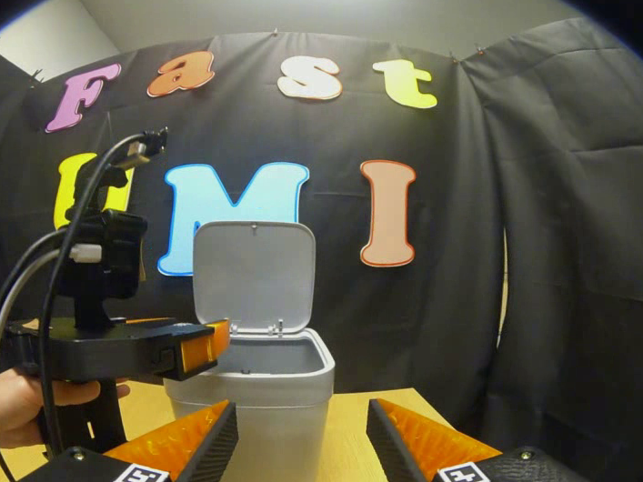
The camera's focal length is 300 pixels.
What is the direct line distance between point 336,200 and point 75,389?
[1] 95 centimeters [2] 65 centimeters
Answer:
[2] 65 centimeters
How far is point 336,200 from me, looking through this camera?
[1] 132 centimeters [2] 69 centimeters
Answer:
[2] 69 centimeters
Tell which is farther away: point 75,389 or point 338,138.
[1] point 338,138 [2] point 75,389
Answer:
[1] point 338,138
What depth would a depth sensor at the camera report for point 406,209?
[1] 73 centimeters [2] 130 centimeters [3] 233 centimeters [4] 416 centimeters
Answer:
[1] 73 centimeters
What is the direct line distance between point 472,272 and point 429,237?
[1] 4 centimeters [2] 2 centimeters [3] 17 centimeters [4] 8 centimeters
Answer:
[3] 17 centimeters
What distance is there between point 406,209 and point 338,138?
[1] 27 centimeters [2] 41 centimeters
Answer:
[1] 27 centimeters
